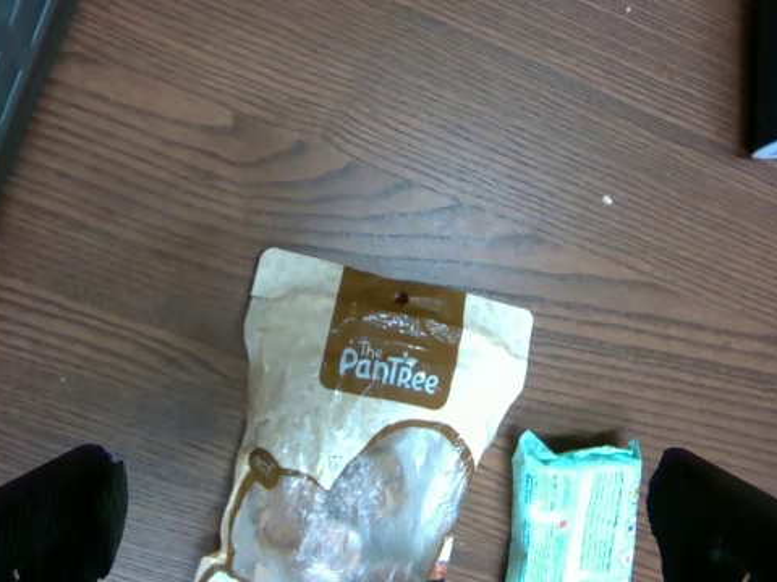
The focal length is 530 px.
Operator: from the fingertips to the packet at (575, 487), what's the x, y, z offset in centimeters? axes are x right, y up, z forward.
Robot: (11.4, -7.4, 19.4)
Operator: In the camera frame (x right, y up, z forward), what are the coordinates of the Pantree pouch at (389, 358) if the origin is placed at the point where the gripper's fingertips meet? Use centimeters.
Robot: (1.0, 0.0, 17.5)
